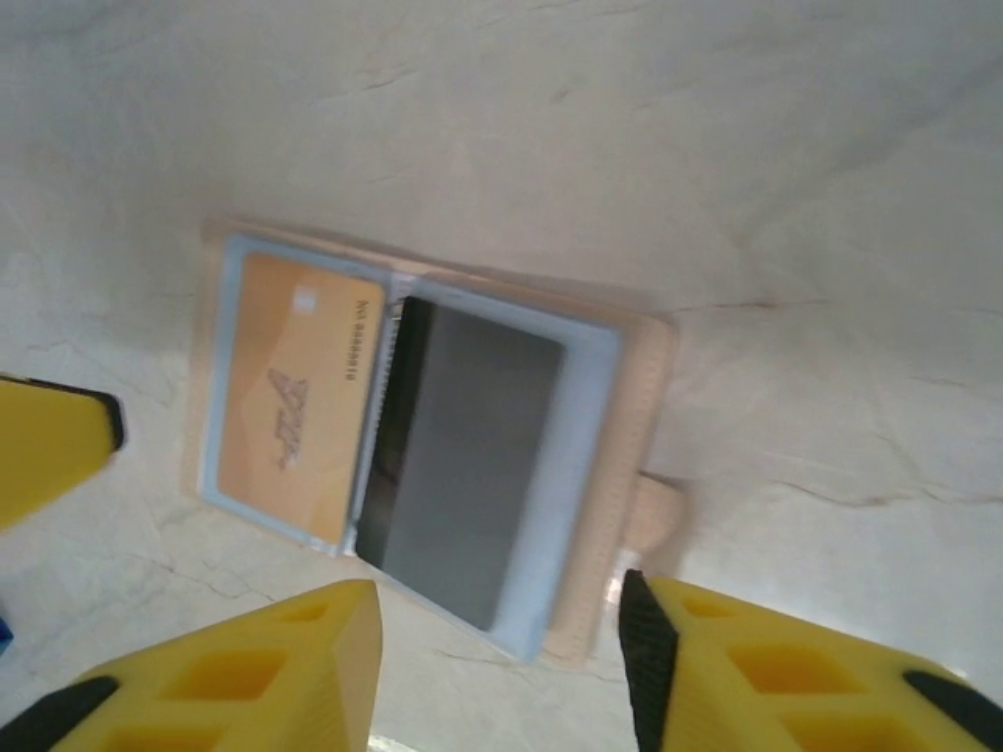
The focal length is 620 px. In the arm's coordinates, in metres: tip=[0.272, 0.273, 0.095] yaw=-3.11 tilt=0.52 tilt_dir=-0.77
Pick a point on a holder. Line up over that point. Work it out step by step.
Holder: pixel (619, 455)
Going straight down, the gripper lands at: (611, 479)
Error right in the image: about 0.002 m
Error up in the image: about 0.007 m
Image right, in the arm's axes = (cos(yaw), sin(yaw)) = (cos(-3.11), sin(-3.11)) = (-1.000, -0.032)
Image up, in the arm's axes = (-sin(yaw), cos(yaw)) = (0.032, -1.000)
Move = error right * image right + error up * image up = 0.002 * (-1.000, -0.032) + 0.007 * (0.032, -1.000) = (-0.002, -0.007) m
Target = tip + move = (0.272, 0.273) + (-0.002, -0.007) = (0.270, 0.266) m
Distance to move = sqrt((-0.002)^2 + (-0.007)^2) = 0.007 m
Lined up before the move (within 0.02 m)? 0.007 < 0.02, so yes
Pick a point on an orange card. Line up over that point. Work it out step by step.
Orange card: pixel (290, 400)
Going straight down, the gripper lands at: (611, 479)
Error right in the image: about -0.103 m
Error up in the image: about 0.018 m
Image right, in the arm's axes = (cos(yaw), sin(yaw)) = (cos(-3.11), sin(-3.11)) = (-1.000, -0.032)
Image up, in the arm's axes = (-sin(yaw), cos(yaw)) = (0.032, -1.000)
Move = error right * image right + error up * image up = -0.103 * (-1.000, -0.032) + 0.018 * (0.032, -1.000) = (0.104, -0.015) m
Target = tip + move = (0.272, 0.273) + (0.104, -0.015) = (0.376, 0.258) m
Distance to move = sqrt(0.104^2 + (-0.015)^2) = 0.105 m
Lined up before the move (within 0.02 m)? 0.105 >= 0.02, so no
